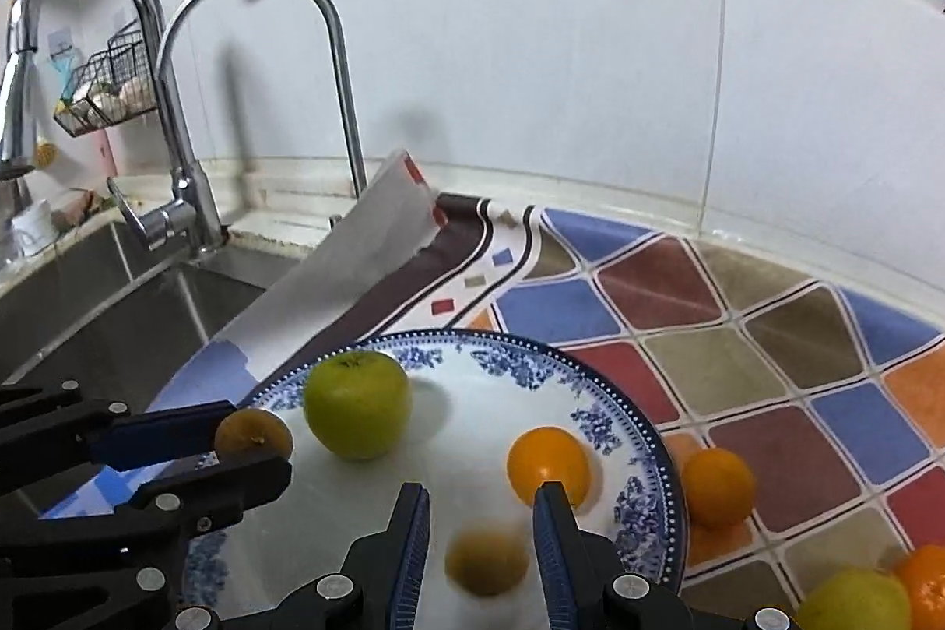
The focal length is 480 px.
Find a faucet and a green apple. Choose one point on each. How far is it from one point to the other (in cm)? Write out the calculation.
Faucet: at (191, 212), depth ≈ 43.9 cm
Green apple: at (355, 398), depth ≈ 19.7 cm
Gap across the image ≈ 32.3 cm
Depth gap = 43.9 - 19.7 = 24.2 cm
Distance = √(gap across the image² + depth gap²) = √(32.3² + 24.2²) = 40.4 cm
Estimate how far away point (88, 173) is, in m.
0.689
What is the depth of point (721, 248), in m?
0.283
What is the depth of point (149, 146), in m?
0.631
